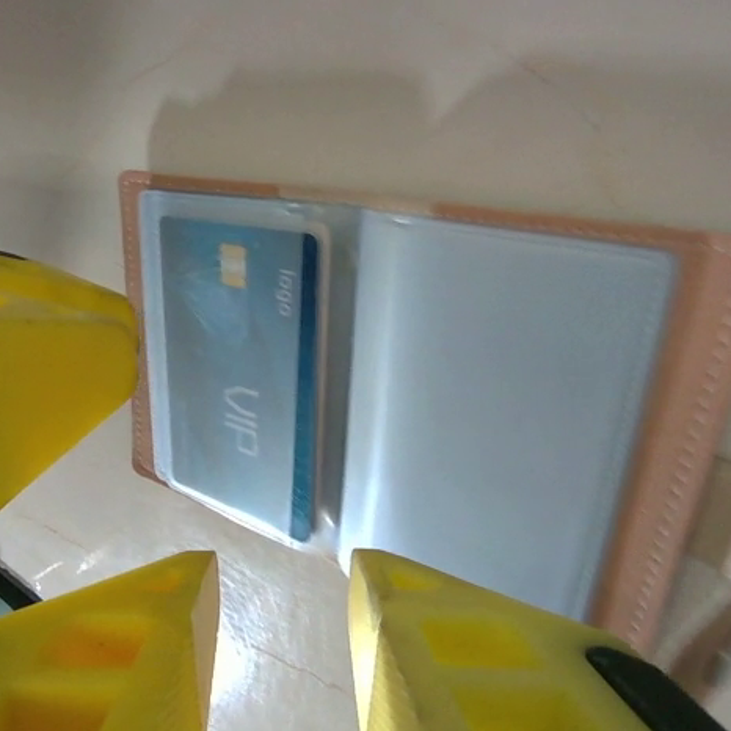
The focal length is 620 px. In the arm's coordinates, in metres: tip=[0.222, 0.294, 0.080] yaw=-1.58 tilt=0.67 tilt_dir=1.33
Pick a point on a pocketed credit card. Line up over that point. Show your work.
Pocketed credit card: at (239, 283)
Where the gripper would land: (444, 445)
Offset right in the image ~ -0.059 m
Offset up in the image ~ 0.029 m
Image right, in the arm's axes = (cos(yaw), sin(yaw)) = (cos(-1.58), sin(-1.58)) = (-0.009, -1.000)
Image up, in the arm's axes = (-sin(yaw), cos(yaw)) = (1.000, -0.009)
Move = offset right * image right + offset up * image up = -0.059 * (-0.009, -1.000) + 0.029 * (1.000, -0.009) = (0.030, 0.059) m
Goal = tip + move = (0.222, 0.294) + (0.030, 0.059) = (0.252, 0.353) m
Length of the move = sqrt(0.030**2 + 0.059**2) = 0.066 m
Lined up before moving (within 0.02 m)? 0.066 >= 0.02, so no
